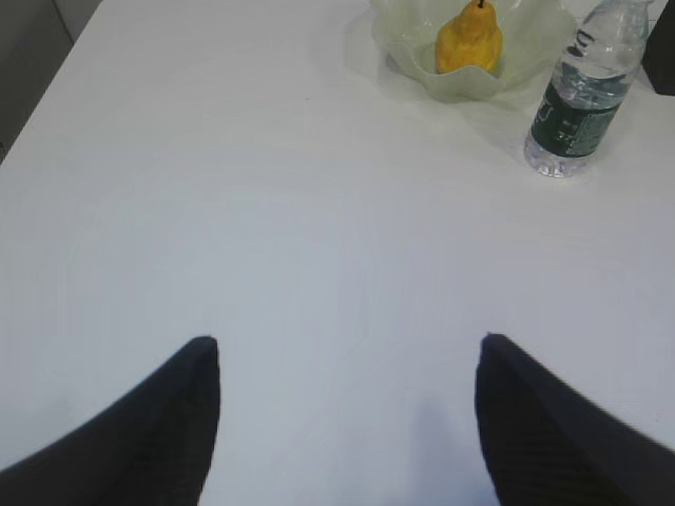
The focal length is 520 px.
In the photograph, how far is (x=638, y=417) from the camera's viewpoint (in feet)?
1.128

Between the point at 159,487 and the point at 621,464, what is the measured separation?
0.228 feet

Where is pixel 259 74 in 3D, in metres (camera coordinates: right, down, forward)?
(-0.085, -0.175, 0.565)

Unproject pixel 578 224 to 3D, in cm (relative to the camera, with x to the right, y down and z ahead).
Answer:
(20.5, -1.0, 44.5)

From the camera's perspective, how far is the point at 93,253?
0.415 meters

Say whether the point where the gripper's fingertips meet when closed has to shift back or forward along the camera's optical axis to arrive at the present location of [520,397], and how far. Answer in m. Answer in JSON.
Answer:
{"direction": "back", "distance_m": 0.027}

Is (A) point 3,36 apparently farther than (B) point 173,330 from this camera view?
Yes

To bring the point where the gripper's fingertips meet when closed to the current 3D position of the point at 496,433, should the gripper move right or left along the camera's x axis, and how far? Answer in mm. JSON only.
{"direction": "right", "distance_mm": 30}

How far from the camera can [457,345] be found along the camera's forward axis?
374mm

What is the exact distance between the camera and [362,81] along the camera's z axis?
561mm

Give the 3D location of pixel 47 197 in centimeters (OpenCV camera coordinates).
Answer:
(-24.9, -3.3, 45.0)

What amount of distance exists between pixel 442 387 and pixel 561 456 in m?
0.287

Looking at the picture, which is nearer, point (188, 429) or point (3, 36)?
point (188, 429)

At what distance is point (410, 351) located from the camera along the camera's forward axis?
37.0 cm

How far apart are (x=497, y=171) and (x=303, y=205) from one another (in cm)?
18.4

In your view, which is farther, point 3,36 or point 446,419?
point 3,36

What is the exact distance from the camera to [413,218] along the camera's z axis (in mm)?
446

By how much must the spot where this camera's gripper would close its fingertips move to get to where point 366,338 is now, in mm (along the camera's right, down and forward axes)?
(18, 43, 255)

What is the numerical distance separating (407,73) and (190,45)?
250 mm

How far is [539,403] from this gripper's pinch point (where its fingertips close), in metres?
0.046

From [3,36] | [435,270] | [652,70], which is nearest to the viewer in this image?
[435,270]

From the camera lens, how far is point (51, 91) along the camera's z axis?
21.19 inches

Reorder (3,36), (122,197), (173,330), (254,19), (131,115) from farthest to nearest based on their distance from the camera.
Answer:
1. (3,36)
2. (254,19)
3. (131,115)
4. (122,197)
5. (173,330)

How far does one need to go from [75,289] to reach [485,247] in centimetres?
32.4

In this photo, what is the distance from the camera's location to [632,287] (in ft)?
1.332

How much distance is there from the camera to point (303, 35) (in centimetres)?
61.4

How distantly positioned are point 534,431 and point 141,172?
446 mm
